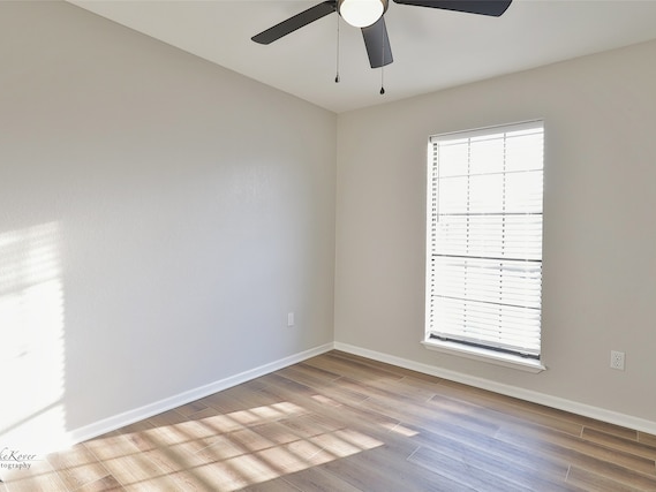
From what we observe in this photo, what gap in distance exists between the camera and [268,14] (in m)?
2.17

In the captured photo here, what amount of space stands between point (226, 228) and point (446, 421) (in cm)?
214

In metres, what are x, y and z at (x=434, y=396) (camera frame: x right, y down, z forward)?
(0.82, 1.18, 2.92)

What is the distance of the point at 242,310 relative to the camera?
310cm

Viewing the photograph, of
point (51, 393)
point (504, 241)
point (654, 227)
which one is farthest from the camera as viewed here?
point (504, 241)

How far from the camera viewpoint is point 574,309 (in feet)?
8.94

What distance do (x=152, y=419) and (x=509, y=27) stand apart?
11.1ft

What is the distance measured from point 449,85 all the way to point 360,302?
218 centimetres

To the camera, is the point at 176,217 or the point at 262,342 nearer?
the point at 176,217

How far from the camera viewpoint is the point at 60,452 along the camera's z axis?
6.79 feet

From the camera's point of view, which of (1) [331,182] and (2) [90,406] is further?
(1) [331,182]

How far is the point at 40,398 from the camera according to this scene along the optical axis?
2.02m

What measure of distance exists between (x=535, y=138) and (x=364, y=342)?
239cm

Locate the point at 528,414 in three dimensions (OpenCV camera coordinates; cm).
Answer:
(142, 120, 267)

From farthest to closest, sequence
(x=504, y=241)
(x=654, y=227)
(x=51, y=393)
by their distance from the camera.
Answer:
(x=504, y=241)
(x=654, y=227)
(x=51, y=393)

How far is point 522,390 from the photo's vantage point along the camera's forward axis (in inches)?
115

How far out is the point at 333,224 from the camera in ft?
13.2

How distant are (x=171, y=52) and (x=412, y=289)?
2.75 metres

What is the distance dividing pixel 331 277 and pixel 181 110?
7.22 feet

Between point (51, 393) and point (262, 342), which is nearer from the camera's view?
point (51, 393)

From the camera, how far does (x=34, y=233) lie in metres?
1.98

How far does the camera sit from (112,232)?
2305 mm

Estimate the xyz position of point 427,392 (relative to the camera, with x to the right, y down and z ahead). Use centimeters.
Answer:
(79, 118, 300)
